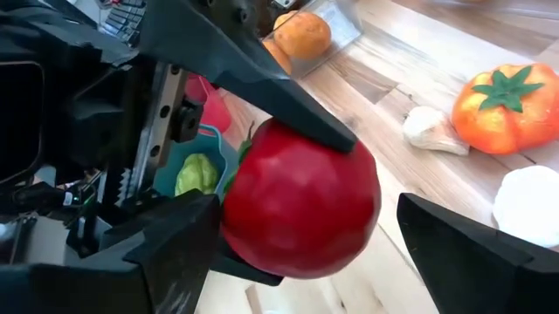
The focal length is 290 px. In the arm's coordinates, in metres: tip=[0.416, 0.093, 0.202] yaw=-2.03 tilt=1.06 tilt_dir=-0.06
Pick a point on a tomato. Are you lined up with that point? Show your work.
Tomato: at (300, 205)
Where the gripper would land if it went straight down: (310, 207)
Error right in the picture ≈ 0.005 m (measured in the arm's xy plane; from this camera angle, the point appears left of the landing spot)
Error up in the picture ≈ -0.005 m
Picture right, in the arm's axes = (cos(yaw), sin(yaw)) = (cos(-2.03), sin(-2.03)) = (-0.443, -0.896)
Picture up, in the arm's axes = (-sin(yaw), cos(yaw)) = (0.896, -0.443)
Move = error right * picture right + error up * picture up = 0.005 * (-0.443, -0.896) + (-0.005) * (0.896, -0.443) = (-0.007, -0.002) m
Goal = tip + move = (0.416, 0.093) + (-0.007, -0.002) = (0.409, 0.091) m
Length of the move = sqrt((-0.007)^2 + (-0.002)^2) = 0.007 m
Lined up (within 0.02 m)? 0.007 < 0.02, so yes
